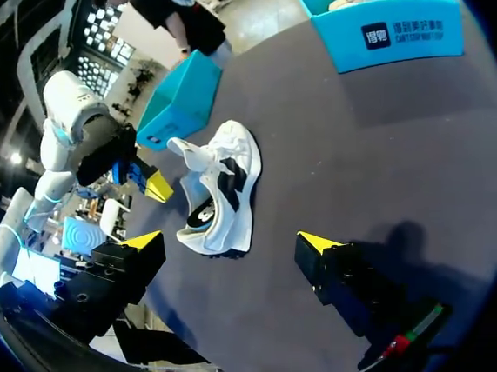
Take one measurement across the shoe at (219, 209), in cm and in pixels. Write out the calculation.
True size ≈ 21.6 cm
Edge pixels: (212, 138), (224, 255)
Size in pixels = √((224 - 212)² + (255 - 138)²) = 118 px
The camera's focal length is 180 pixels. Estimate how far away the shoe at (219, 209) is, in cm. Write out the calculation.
Depth = focal length · true size / size in pixels = 180 · 21.6 / 118 = 32.9 cm
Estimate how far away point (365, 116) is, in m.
0.238
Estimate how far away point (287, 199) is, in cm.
29.6
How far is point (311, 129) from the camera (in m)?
0.309
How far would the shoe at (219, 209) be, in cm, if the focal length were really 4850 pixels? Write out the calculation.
Depth = focal length · true size / size in pixels = 4850 · 21.6 / 118 = 887.8 cm
